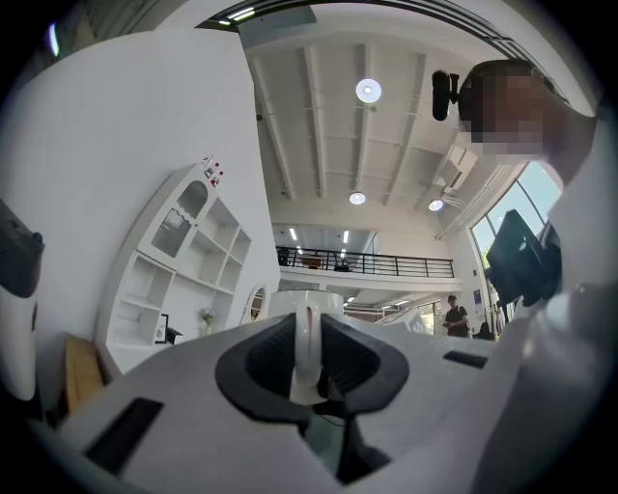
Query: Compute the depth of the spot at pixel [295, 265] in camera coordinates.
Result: Approximately 5.59 m.
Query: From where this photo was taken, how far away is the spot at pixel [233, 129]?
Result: It's roughly 1.16 m from the lens.
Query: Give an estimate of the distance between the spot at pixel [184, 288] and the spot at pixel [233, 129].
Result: That's roughly 1.57 m.
